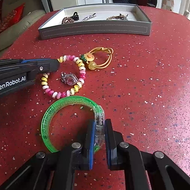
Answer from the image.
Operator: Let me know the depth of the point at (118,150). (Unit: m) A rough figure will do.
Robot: Approximately 0.07m.
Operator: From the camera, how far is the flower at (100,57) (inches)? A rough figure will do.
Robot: The depth is 8in.
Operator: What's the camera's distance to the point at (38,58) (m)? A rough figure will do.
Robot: 0.23m, roughly.
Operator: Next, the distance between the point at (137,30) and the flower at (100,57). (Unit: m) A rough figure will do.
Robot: Looks like 0.13m.
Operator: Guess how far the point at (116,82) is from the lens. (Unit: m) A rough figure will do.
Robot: 0.17m, roughly.
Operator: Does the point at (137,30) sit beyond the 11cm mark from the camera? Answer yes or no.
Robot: Yes
